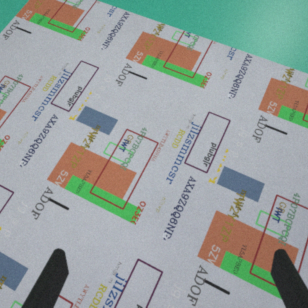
### Can you tell me whether point (14, 262) or point (20, 51) is closer to the camera?
point (14, 262)

### Please tell me the depth of point (262, 63) as seen from the camera.
roughly 16.1 cm

### Tell me the distance between point (14, 262) and point (77, 289).
roughly 3.5 cm

### Is point (294, 189) further away from the camera than point (42, 58)? Return a boolean.
false

### How far into the scene is point (156, 184), counting from the camera?
roughly 14.0 cm

### Measure point (20, 51) to point (156, 184), straight line.
roughly 13.0 cm

### Distance from point (262, 63) to point (294, 189)?
roughly 8.1 cm

### I want to know how far point (77, 289) is from the camera.
roughly 12.6 cm

